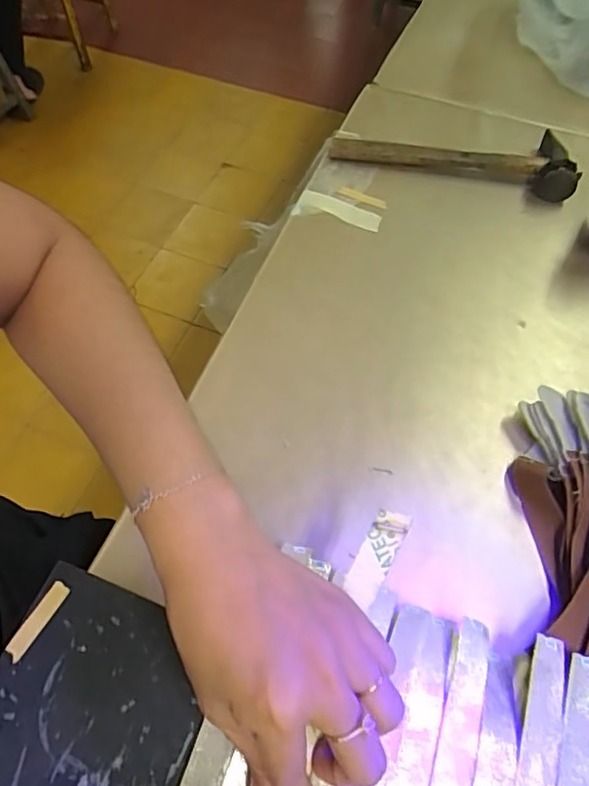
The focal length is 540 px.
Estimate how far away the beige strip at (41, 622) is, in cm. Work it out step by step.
Opposite edges: (64, 584), (10, 657)
Actual size across the line of sight ≈ 4.9 cm
Size in pixels = √((64 - 10)² + (657 - 584)²) = 91 px
Distance = focal length · actual size / size in pixels = 540 · 4.9 / 91 = 29.1 cm
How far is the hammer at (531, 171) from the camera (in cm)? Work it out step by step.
Opposite edges: (336, 136), (578, 184)
Actual size across the line of sight ≈ 25.6 cm
Size in pixels = √((578 - 336)² + (184 - 136)²) = 247 px
Distance = focal length · actual size / size in pixels = 540 · 25.6 / 247 = 56.0 cm
